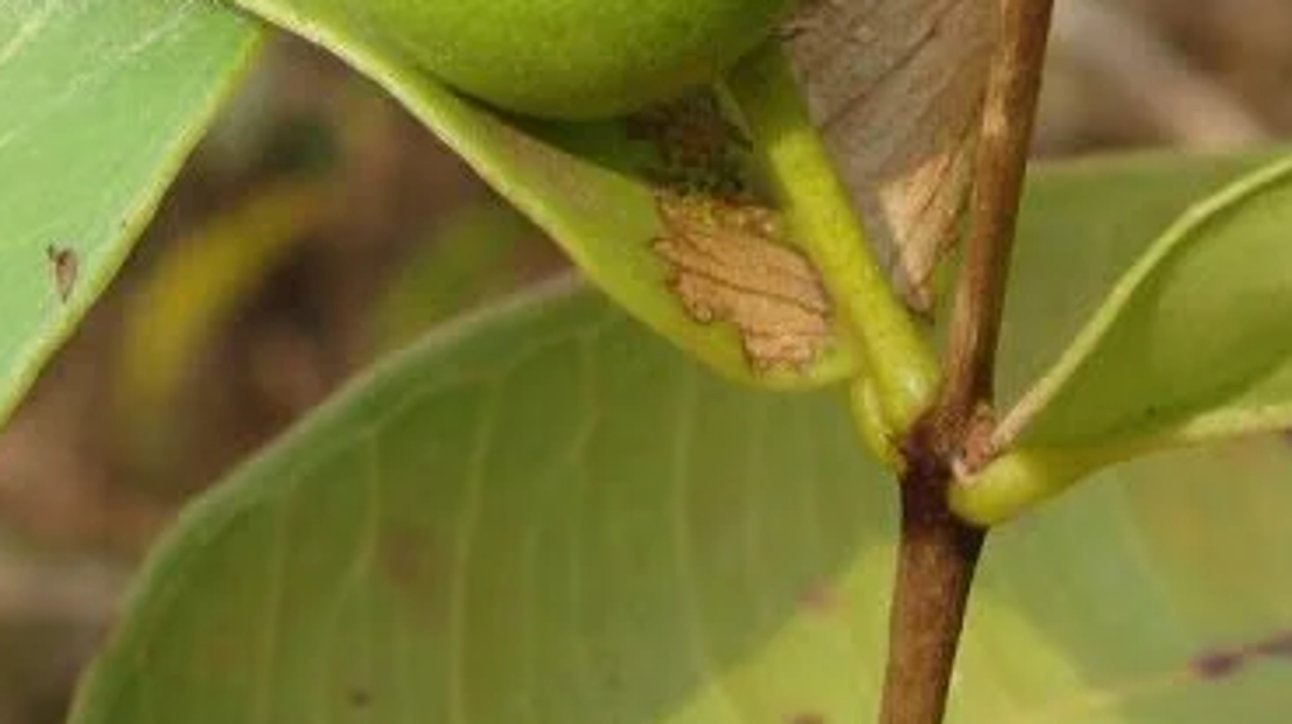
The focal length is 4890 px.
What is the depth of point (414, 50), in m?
0.180
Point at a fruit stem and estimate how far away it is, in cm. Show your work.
Location: (831, 236)
Edge pixels: (747, 57), (915, 417)
Apparent span = sqrt((915 - 747)**2 + (417 - 57)**2) = 397 px
Physical span ~ 1.5 cm
Distance from the camera = focal length * physical span / apparent span = 4890 * 1.5 / 397 = 18.5 cm
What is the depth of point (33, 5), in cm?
19.1
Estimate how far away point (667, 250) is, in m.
0.186
